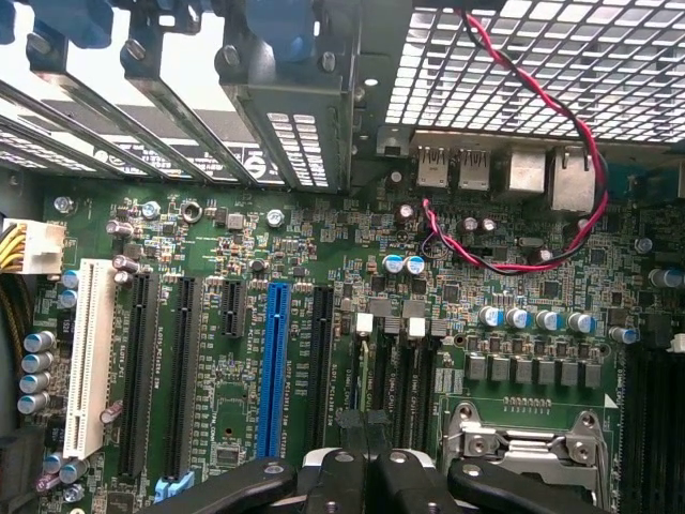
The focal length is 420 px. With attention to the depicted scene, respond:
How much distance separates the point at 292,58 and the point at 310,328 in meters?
0.127

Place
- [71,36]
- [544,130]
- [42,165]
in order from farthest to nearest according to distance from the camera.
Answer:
[42,165] > [544,130] > [71,36]

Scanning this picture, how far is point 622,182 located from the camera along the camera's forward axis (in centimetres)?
19.0

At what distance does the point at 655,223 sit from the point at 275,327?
0.599 ft

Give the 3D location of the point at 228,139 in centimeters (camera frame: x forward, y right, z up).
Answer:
(13.3, -3.6, 3.9)

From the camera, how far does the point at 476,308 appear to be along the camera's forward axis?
19.4 centimetres

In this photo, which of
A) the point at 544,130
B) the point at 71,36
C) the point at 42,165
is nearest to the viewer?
the point at 71,36

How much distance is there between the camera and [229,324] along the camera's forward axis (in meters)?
0.189

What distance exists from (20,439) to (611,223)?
280 millimetres

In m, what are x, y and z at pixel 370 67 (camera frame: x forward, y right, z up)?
(0.116, 0.008, 0.053)

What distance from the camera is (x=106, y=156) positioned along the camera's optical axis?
6.41 inches

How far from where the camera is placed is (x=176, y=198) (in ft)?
0.648

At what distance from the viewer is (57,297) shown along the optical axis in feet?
0.641

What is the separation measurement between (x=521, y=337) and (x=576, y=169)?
77mm

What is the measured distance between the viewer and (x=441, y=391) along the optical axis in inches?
7.58

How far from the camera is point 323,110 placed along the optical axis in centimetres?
9.7

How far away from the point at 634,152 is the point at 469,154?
6.4cm

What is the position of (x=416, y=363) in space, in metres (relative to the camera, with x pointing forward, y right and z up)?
(0.191, 0.034, -0.046)

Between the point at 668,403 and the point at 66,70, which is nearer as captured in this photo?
the point at 66,70

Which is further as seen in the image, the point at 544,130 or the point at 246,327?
the point at 246,327

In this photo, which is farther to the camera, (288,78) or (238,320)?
(238,320)

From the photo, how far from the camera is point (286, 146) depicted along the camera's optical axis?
128 mm

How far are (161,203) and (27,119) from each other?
7.6 cm
